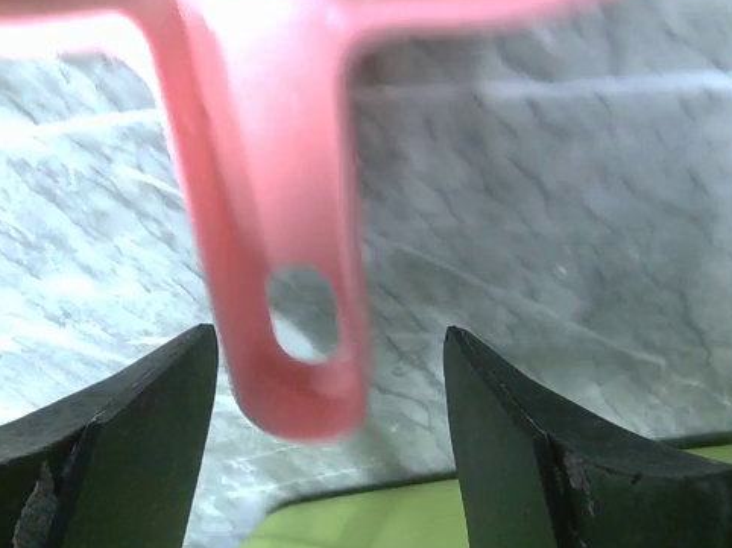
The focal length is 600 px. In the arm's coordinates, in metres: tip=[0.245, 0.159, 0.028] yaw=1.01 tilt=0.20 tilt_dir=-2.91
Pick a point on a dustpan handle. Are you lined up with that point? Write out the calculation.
Dustpan handle: at (284, 211)
Where the gripper would land: (338, 295)
Offset right in the image ≈ -0.008 m
Offset up in the image ≈ 0.039 m
Image right, in the arm's axes = (cos(yaw), sin(yaw)) = (cos(1.01), sin(1.01)) = (0.532, 0.847)
Image up, in the arm's axes = (-sin(yaw), cos(yaw)) = (-0.847, 0.532)
Move = offset right * image right + offset up * image up = -0.008 * (0.532, 0.847) + 0.039 * (-0.847, 0.532) = (-0.037, 0.014) m
New position = tip + move = (0.245, 0.159) + (-0.037, 0.014) = (0.208, 0.173) m
Length of the move = sqrt((-0.037)^2 + 0.014^2) = 0.040 m
Lined up (within 0.02 m)? 0.040 >= 0.02, so no
